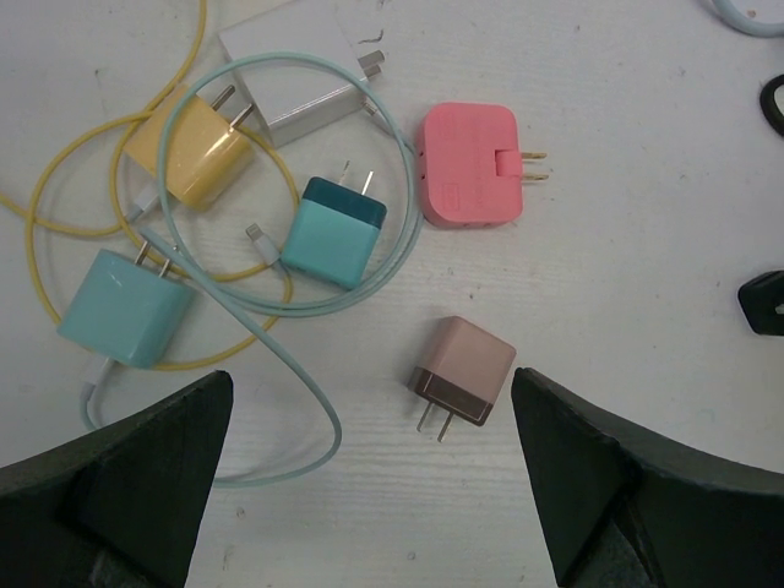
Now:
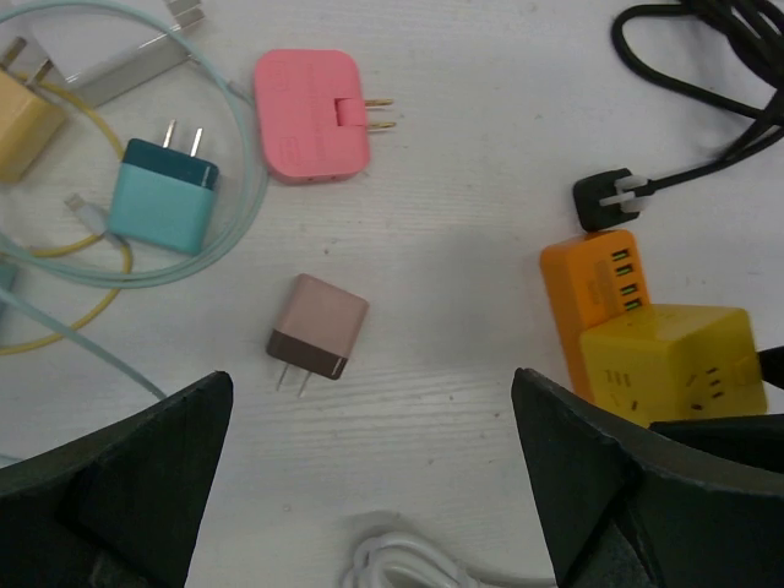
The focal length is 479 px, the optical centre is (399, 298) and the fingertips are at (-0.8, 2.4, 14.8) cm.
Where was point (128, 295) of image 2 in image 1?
[284, 324]
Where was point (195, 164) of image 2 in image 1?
[367, 203]
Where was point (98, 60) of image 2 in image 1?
[295, 106]
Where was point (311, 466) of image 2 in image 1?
[439, 514]
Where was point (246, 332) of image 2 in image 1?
[389, 369]
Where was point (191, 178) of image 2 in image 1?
[362, 216]
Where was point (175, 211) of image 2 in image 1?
[344, 246]
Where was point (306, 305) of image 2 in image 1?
[459, 347]
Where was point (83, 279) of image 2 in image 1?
[248, 305]
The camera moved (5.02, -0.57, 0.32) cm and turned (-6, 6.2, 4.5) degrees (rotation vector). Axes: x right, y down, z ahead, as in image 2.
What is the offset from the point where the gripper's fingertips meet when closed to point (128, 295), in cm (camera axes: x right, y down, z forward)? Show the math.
Match in image 1: (284, 324)
Lens distortion: small
Corrected for the turn = (284, 324) rotated by (6, -6.2, -4.5) degrees = (228, 285)
Disparity in x = 228 - 128 = 100 px
Pixels from centre = 228 - 399 = -171 px
Depth = (focal length × move right - pixels from centre × move ahead) / disparity = (479 × 5.02 - (-171) × 0.32) / 100 = (2404.58 - (-54.72)) / 100 = 2459.3 / 100 = 24.6 cm
Right of the camera ≈ -14.2 cm
Down from the camera ≈ -0.1 cm
Offset = (right, down, depth) - fingertips = (-14.2, -0.1, 24.6) - (-0.8, 2.4, 14.8) = (-13.4, -2.5, 9.8) cm
Between the fingers? no
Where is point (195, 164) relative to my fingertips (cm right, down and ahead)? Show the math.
Match in image 1: (367, 203)
Lens distortion: small
Corrected for the turn = (367, 203) rotated by (6, -6.2, -4.5) degrees = (303, 153)
Disparity in x = 303 - 195 = 108 px
Pixels from centre = 303 - 399 = -96 px
Depth = (focal length × move right - pixels from centre × move ahead) / disparity = (479 × 5.02 - (-96) × 0.32) / 108 = (2404.58 - (-30.72)) / 108 = 2435.3 / 108 = 22.5 cm
Right of the camera = (x - centre x) × depth / focal length = (195 - 399) × 22.5 / 479 = -9.6 cm
Down from the camera = (y - centre y) × depth / focal length = (164 - 298) × 22.5 / 479 = -6.3 cm
Offset = (right, down, depth) - fingertips = (-9.6, -6.3, 22.5) - (-0.8, 2.4, 14.8) = (-8.8, -8.7, 7.7) cm
Between the fingers? no
